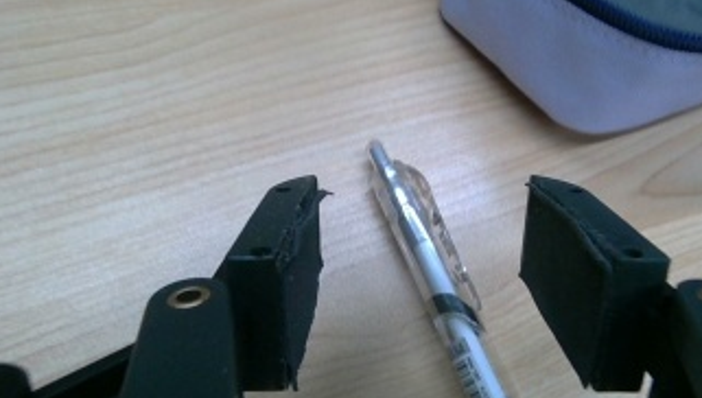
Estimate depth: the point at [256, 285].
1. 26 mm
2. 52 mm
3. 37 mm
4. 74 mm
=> 4.
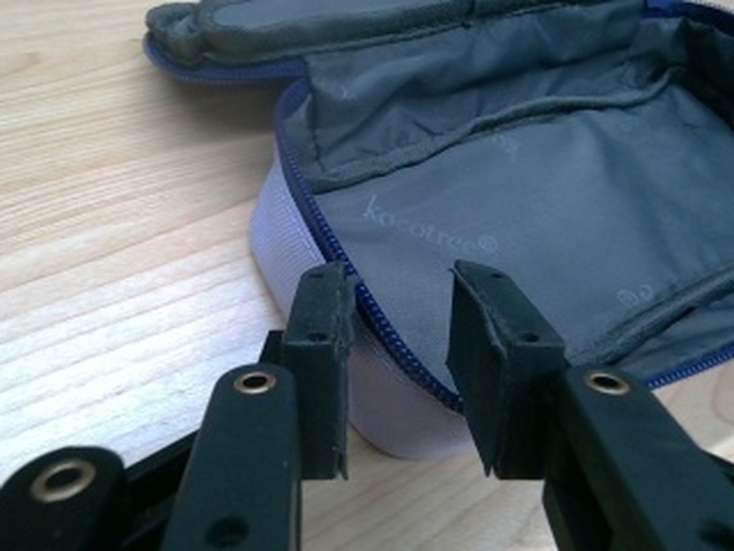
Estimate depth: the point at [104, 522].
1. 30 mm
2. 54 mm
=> 2.
